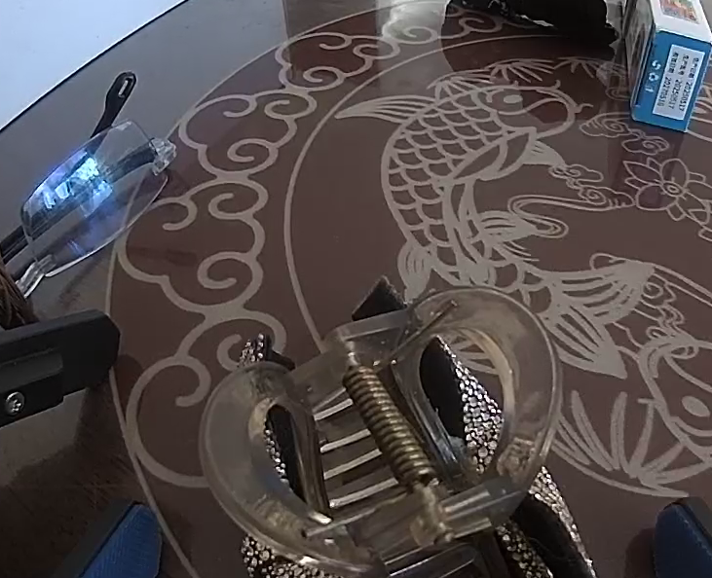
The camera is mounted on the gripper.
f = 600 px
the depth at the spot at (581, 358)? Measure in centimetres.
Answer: 13.4cm
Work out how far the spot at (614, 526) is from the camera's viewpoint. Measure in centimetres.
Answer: 10.7cm
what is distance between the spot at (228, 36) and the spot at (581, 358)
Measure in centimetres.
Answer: 21.8cm
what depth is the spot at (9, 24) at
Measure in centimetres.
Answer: 21.1cm
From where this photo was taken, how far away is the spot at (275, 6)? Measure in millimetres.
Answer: 280mm
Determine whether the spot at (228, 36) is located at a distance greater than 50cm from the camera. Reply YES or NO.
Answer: NO
